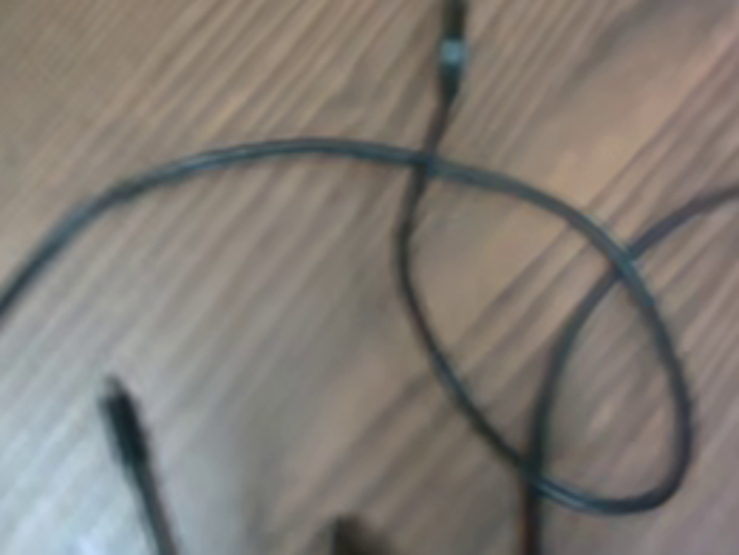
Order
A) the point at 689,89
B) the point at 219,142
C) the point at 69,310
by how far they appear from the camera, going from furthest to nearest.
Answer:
the point at 689,89, the point at 219,142, the point at 69,310

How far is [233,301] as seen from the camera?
0.31 meters

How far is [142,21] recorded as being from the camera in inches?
12.92

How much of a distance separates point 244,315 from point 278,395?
1.12 inches

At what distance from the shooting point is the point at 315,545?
30.0cm

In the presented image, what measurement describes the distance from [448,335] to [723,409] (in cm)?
8.8

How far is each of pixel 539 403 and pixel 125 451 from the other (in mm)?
135

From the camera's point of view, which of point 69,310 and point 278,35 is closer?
point 69,310

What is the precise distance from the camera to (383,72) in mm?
338

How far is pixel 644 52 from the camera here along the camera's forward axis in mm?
354

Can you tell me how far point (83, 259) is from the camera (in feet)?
1.00

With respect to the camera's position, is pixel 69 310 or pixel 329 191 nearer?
pixel 69 310

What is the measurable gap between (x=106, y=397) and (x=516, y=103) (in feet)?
0.58

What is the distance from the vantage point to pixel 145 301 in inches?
12.08

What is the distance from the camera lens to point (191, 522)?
295 mm

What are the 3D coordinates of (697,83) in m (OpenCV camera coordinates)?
(0.112, -0.069, 0.354)

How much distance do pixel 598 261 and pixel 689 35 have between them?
93 mm

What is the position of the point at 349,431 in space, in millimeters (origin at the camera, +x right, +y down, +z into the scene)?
(-8, 50, 309)

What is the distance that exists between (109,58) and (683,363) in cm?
22.1

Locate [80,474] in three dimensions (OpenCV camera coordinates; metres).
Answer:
(-0.094, 0.065, 0.292)

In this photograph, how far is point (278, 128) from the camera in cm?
32.8

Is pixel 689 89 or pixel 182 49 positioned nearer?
pixel 182 49

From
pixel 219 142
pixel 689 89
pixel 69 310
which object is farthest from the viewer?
pixel 689 89
